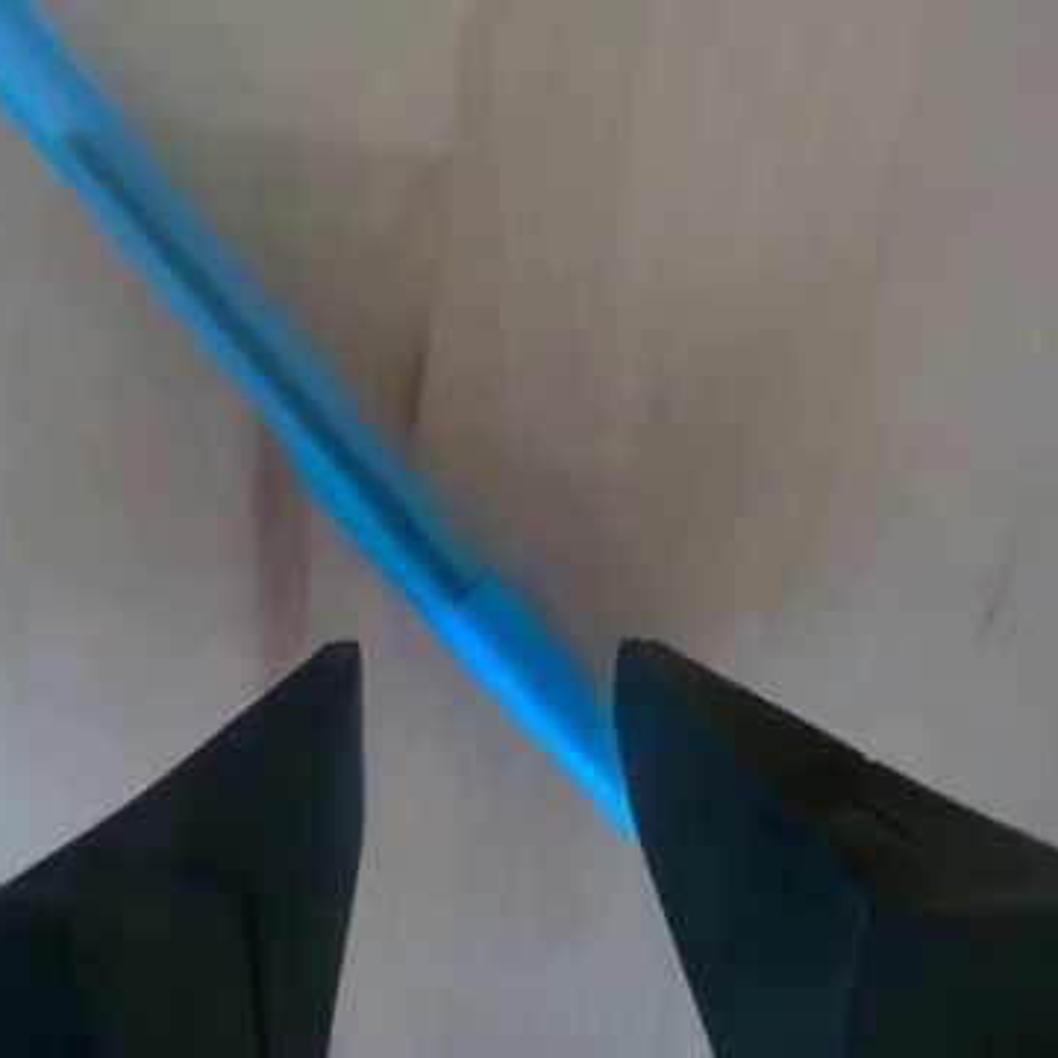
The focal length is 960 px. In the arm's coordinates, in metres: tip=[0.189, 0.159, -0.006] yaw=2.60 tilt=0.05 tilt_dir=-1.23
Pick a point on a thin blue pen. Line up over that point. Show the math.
Thin blue pen: at (357, 474)
Going straight down, the gripper lands at: (493, 689)
Error right in the picture ≈ -0.016 m
Error up in the picture ≈ 0.024 m
Picture right, in the arm's axes = (cos(yaw), sin(yaw)) = (cos(2.60), sin(2.60)) = (-0.857, 0.516)
Picture up, in the arm's axes = (-sin(yaw), cos(yaw)) = (-0.516, -0.857)
Move = error right × picture right + error up × picture up = -0.016 × (-0.857, 0.516) + 0.024 × (-0.516, -0.857) = (0.001, -0.029) m
Target = tip + move = (0.189, 0.159) + (0.001, -0.029) = (0.190, 0.130) m
Distance to move = √(0.001² + (-0.029)²) = 0.029 m
Already lined up (within 0.02 m)? 0.029 ≥ 0.02, so no
